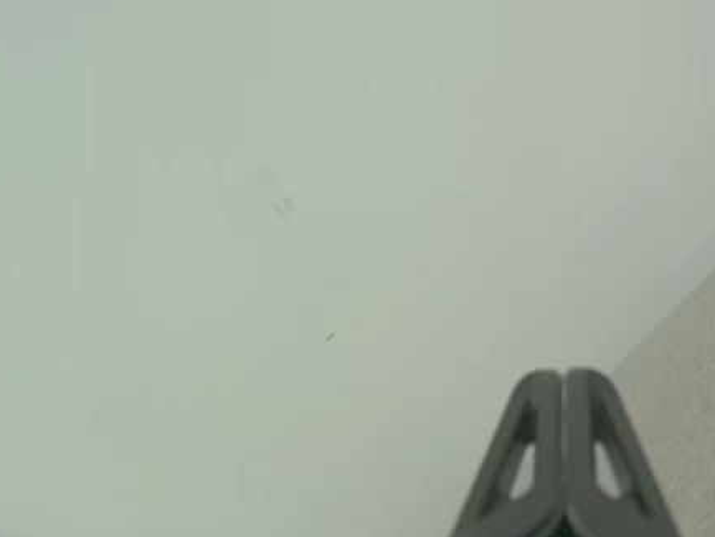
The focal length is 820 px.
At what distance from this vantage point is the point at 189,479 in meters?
0.95

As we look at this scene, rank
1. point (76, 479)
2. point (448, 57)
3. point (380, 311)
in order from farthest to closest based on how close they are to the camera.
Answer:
point (76, 479), point (380, 311), point (448, 57)

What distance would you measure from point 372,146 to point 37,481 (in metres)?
0.64

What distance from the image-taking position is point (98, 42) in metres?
0.69

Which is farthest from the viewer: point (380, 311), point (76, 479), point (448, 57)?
point (76, 479)

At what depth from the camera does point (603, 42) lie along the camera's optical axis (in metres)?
0.56

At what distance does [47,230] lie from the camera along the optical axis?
2.643 feet

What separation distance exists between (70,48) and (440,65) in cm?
28.9

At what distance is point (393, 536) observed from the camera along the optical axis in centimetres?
89.8

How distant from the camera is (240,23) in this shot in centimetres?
64.4

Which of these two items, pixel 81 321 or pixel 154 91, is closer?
pixel 154 91

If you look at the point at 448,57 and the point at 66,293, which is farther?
the point at 66,293

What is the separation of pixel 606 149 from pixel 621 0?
4.21 inches

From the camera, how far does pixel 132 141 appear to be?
28.62 inches

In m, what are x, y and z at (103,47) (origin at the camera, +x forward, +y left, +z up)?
(0.688, 0.186, 0.166)

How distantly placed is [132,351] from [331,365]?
203 mm

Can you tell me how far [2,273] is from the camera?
85.2 centimetres

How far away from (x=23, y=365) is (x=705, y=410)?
0.76 meters

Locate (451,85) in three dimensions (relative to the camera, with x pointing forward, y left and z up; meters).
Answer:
(0.612, -0.071, 0.137)

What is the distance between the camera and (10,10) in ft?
2.28

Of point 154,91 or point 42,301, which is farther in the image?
point 42,301

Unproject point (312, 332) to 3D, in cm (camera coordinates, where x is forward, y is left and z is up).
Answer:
(77.8, 3.9, -5.9)

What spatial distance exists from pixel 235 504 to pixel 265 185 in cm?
41.6
